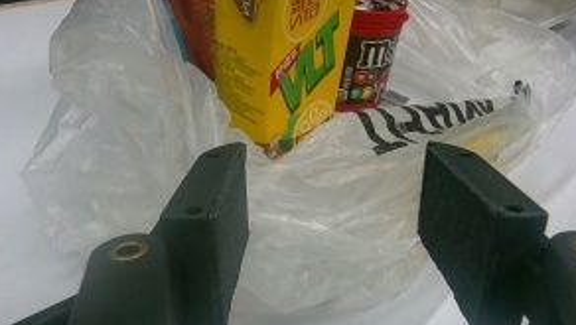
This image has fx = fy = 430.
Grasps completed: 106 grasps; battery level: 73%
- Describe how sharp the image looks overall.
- Slightly soft and low resolution
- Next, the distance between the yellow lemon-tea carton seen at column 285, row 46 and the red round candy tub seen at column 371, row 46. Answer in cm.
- About 9.1 cm.
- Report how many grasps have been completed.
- 106 grasps
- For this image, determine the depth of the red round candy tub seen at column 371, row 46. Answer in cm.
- I'd estimate 27.5 cm.
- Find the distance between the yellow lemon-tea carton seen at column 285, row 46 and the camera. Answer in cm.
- 20.6 cm or so.
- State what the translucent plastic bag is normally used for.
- Carrying shopping
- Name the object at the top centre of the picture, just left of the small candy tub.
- It is a yellow drink carton with green VLT lettering.
